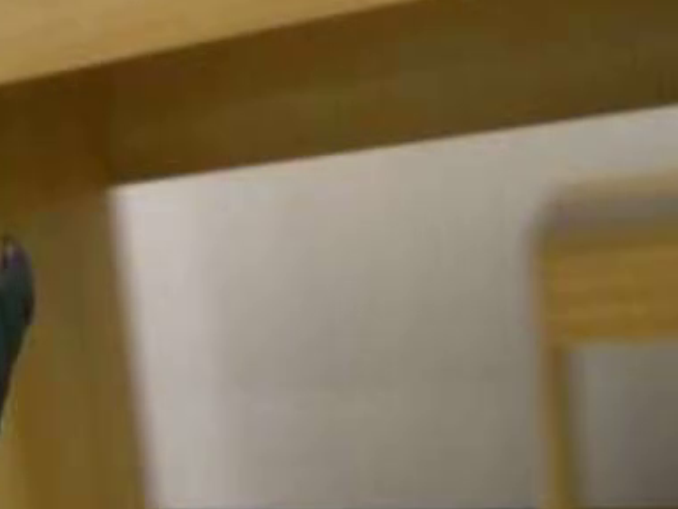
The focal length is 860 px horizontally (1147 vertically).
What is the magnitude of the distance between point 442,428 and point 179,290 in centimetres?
50.5

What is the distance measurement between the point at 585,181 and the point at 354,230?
376 mm

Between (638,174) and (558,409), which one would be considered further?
(638,174)

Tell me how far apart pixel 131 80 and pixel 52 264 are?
236 mm

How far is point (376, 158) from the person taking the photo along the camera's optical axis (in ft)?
4.580

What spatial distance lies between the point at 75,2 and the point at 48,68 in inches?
2.29

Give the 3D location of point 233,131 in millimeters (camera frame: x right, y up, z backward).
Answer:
(-148, 127, -1175)

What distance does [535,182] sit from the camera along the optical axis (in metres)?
1.331

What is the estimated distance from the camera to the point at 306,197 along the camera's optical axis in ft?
4.727

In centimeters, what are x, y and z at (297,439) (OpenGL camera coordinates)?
(-7.7, -24.5, -149.5)

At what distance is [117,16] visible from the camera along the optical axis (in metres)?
0.819

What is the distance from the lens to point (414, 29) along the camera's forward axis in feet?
3.555

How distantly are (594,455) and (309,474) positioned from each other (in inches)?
18.92

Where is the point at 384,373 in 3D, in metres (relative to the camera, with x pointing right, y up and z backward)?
(0.072, -0.151, -1.437)

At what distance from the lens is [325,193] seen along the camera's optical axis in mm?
1431

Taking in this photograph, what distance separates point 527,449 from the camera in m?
1.374

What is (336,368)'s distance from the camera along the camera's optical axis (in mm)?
1460

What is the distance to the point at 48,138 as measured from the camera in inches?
44.12

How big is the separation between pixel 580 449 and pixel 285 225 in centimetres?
55.6

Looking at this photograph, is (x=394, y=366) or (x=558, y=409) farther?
(x=394, y=366)
